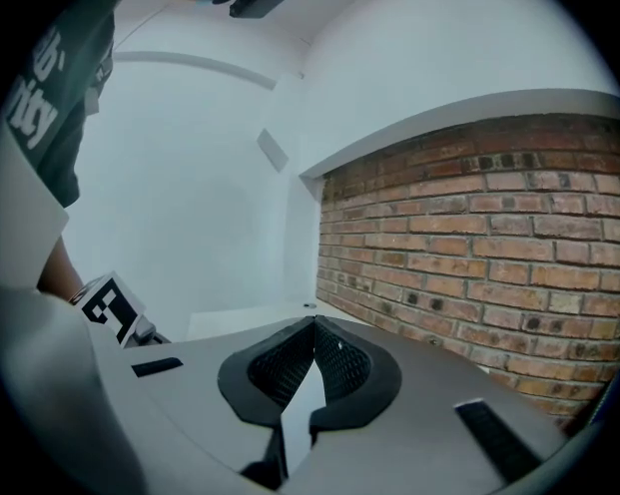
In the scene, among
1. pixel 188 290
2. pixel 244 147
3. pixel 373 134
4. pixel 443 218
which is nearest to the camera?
pixel 443 218

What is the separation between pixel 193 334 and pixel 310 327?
0.518 m

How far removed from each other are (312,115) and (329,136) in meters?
0.286

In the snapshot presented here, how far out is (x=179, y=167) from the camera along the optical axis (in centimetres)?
57.2

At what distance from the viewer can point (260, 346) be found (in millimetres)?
70

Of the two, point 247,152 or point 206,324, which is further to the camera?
point 247,152

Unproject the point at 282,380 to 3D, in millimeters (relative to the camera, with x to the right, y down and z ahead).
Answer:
(-17, 79, 73)

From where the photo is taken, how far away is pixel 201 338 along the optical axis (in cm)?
36.8

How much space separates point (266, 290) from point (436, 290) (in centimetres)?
81.4

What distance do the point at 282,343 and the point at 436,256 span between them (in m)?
0.488

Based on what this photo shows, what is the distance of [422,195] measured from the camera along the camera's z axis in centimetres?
40.3

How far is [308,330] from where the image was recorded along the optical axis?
97 millimetres

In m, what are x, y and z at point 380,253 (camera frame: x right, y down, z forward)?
(0.263, 0.025, 0.531)

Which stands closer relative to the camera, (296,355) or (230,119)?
(296,355)

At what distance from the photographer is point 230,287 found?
75.3cm

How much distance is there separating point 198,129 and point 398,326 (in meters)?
1.315

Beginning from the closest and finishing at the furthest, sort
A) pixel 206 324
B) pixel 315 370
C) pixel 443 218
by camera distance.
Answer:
pixel 315 370 < pixel 443 218 < pixel 206 324

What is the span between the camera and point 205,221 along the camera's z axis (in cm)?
67.2

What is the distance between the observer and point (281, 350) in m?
0.073

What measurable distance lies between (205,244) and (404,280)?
0.884 m

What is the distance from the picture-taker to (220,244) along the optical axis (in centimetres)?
71.8

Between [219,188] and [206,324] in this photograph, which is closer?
[206,324]

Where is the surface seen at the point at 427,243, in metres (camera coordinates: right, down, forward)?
(0.360, -0.012, 0.393)
